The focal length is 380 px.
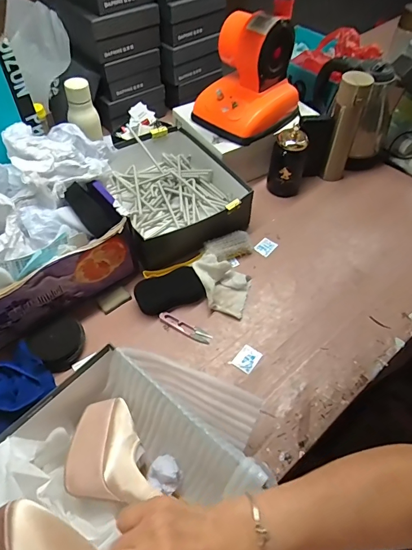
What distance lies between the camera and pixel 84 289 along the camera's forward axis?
699mm

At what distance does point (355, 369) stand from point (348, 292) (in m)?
0.161

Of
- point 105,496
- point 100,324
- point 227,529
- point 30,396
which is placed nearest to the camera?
point 227,529

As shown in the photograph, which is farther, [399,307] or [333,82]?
[333,82]

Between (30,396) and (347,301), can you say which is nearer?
(30,396)

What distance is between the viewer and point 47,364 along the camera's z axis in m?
0.624

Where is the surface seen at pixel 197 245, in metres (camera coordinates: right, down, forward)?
(-0.018, -0.060, 0.770)

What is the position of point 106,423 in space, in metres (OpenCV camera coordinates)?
(-0.135, 0.202, 0.518)

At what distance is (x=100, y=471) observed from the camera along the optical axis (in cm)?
47.1

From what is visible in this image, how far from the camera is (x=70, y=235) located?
0.642 m

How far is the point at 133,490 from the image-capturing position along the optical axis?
457 mm

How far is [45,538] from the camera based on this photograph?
10.76 inches

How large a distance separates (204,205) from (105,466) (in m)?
0.549

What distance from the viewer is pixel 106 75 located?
94.0 cm

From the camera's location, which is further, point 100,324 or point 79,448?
point 100,324

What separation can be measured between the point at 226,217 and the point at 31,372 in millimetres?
435

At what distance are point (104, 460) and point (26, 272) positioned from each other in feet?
0.981

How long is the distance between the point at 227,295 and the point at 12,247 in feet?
1.255

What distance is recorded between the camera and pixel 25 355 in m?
0.608

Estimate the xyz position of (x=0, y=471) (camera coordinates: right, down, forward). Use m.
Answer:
(-0.227, 0.217, 0.421)

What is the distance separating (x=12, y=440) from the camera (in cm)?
47.6

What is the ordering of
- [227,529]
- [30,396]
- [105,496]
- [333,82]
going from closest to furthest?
1. [227,529]
2. [105,496]
3. [30,396]
4. [333,82]

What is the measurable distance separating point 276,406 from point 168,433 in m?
0.183
